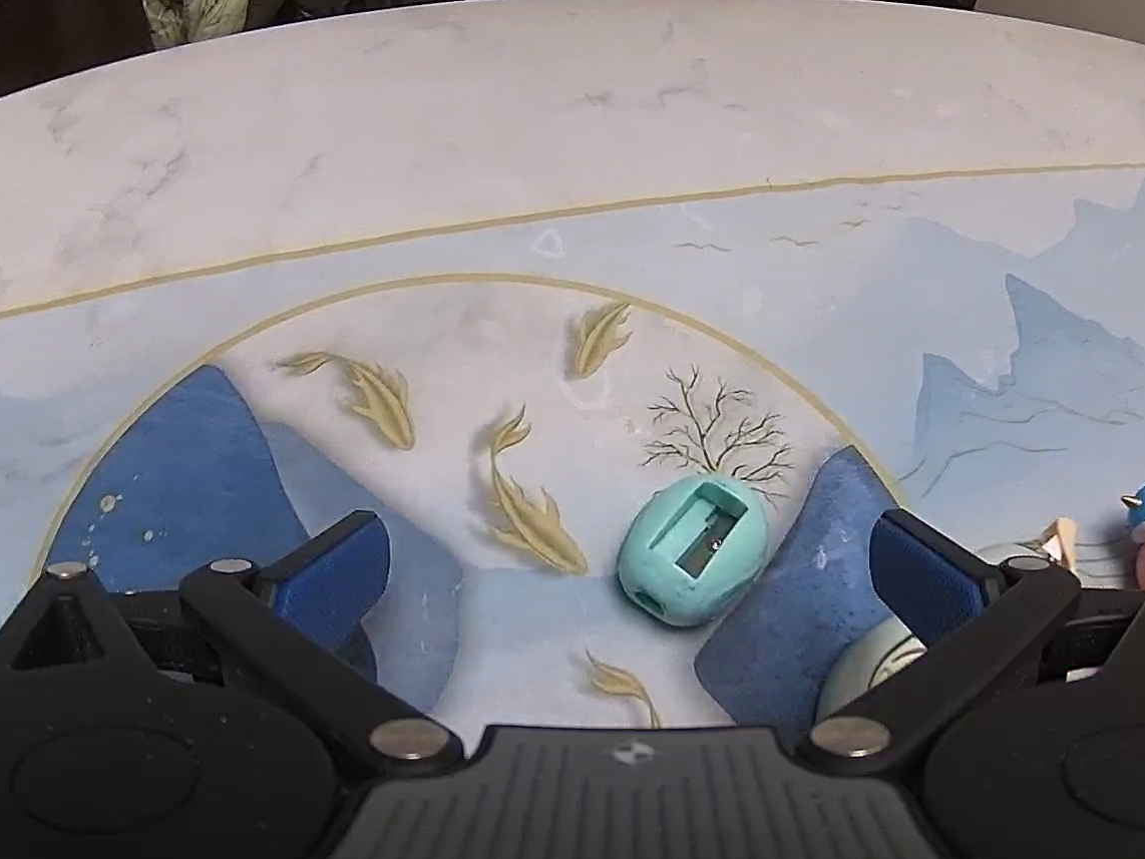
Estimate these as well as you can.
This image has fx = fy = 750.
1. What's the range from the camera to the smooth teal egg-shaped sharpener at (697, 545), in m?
0.163
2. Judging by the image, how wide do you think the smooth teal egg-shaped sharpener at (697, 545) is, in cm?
3.7
